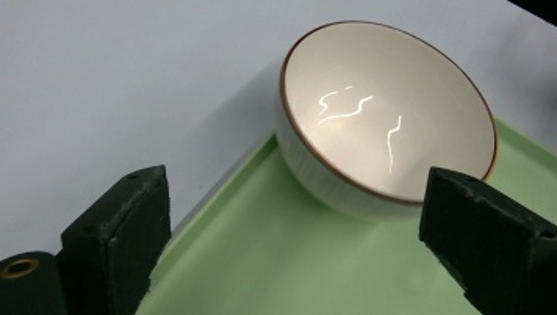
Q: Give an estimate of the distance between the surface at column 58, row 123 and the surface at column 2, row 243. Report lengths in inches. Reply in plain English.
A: Roughly 2.9 in in a straight line.
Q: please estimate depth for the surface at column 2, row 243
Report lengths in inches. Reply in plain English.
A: It's 6.3 in away.
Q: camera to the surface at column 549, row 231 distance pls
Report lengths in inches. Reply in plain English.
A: Somewhere near 2.6 in.
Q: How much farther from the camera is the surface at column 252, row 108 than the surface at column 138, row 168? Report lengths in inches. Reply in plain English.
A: 1.6 in.
